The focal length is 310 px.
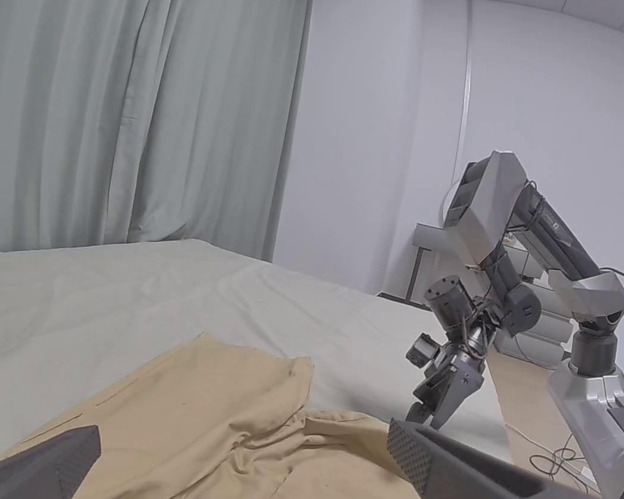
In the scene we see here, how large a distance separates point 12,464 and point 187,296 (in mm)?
786

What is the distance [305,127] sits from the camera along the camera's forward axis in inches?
88.64

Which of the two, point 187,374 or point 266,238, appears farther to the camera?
point 266,238

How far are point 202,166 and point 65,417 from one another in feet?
4.970

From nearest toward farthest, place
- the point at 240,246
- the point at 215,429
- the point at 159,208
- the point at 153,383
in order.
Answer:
the point at 215,429 → the point at 153,383 → the point at 159,208 → the point at 240,246

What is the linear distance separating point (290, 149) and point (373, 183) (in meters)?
0.657

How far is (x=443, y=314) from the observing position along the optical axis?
43.1 centimetres

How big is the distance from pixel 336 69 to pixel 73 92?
5.904 feet

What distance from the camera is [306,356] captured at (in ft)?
1.960

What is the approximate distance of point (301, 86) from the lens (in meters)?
2.221

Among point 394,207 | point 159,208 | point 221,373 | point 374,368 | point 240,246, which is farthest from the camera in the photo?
point 394,207

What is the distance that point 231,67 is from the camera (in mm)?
1583

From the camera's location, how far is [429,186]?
2523 mm

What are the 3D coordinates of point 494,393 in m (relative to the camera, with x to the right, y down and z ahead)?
(0.426, 0.310, 0.627)

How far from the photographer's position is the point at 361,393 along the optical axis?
0.516 meters

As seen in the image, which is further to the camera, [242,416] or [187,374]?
[187,374]

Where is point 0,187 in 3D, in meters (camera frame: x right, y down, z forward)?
(-1.014, -0.240, 0.695)

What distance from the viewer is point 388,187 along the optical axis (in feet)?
7.167

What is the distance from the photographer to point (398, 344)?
78.1 cm

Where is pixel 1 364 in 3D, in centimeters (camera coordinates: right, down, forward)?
(-43.4, 16.2, 27.8)

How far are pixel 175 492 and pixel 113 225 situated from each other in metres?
1.269

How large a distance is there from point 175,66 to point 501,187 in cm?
140.9

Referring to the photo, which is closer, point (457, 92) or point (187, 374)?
point (187, 374)
